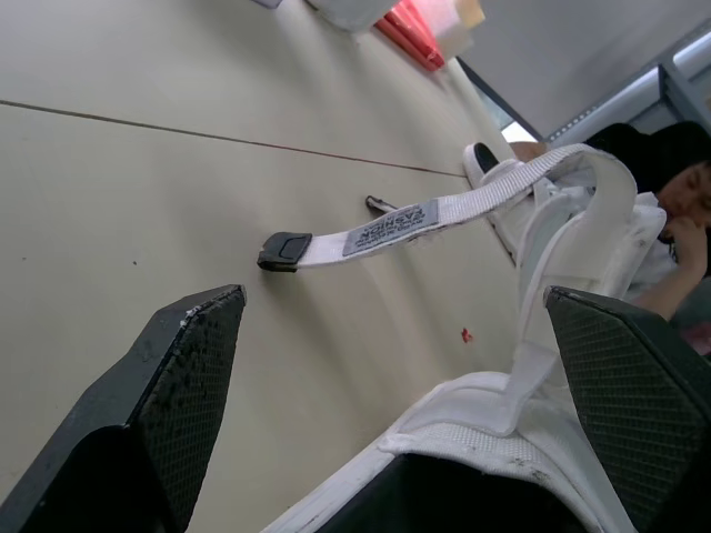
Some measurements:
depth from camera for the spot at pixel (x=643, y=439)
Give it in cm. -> ~6.7cm
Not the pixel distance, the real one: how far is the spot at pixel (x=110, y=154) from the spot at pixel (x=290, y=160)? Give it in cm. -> ~9.9cm
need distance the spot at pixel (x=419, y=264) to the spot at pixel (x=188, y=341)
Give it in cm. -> ~22.8cm
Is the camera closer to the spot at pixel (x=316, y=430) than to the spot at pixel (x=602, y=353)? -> no
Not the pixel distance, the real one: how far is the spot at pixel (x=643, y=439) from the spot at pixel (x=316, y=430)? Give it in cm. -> ~11.1cm
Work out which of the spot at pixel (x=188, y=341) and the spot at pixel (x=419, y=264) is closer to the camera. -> the spot at pixel (x=188, y=341)
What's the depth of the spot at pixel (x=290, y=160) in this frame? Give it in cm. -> ~23.6cm
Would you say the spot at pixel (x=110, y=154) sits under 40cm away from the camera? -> yes
